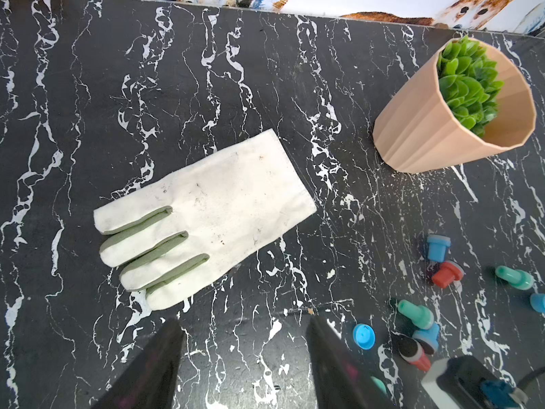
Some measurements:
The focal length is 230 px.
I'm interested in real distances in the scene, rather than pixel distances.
[request] Please determine how far apart point column 131, row 148 and point column 380, row 207 are. No need to be exact.
[reply] 360 millimeters.
[request] what depth is point column 268, row 42 at
No need to be exact.
[reply] 373 millimeters.
[request] how far away is point column 268, row 42 from point column 87, row 205
No need to be exact.
[reply] 351 millimeters.
